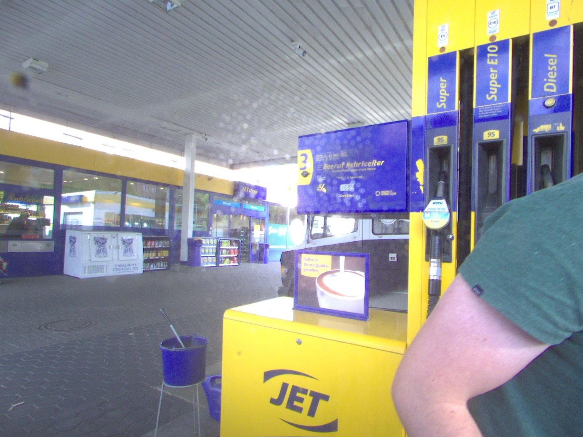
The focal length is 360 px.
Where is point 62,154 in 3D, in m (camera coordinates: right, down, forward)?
(-6.23, -1.65, 9.73)

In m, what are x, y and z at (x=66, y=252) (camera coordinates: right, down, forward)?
(-6.19, 0.91, 9.78)

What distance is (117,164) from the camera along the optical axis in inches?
434

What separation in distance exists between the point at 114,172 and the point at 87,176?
3.78 ft

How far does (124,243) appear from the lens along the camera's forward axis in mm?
10322

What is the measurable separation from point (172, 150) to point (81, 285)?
302 inches

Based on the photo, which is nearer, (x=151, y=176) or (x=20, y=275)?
(x=20, y=275)

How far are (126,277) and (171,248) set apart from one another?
2.40 metres

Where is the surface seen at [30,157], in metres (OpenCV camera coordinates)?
(-6.64, -1.49, 9.10)

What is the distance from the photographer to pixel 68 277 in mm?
9328

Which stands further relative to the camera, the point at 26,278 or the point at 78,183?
the point at 78,183

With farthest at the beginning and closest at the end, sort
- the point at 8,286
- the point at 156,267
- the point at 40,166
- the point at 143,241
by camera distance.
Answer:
the point at 156,267 > the point at 143,241 > the point at 40,166 > the point at 8,286

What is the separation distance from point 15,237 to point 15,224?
36 cm

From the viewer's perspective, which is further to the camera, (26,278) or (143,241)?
(143,241)

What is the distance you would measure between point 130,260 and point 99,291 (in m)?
2.65

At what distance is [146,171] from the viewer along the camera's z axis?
1187 centimetres

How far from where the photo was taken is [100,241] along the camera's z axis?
31.8 ft

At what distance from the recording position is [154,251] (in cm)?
1170

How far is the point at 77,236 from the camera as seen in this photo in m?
9.50

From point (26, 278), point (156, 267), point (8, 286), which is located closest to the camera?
point (8, 286)

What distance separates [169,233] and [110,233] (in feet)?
9.25

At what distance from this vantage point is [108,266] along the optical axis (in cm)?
990

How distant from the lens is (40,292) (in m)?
7.34
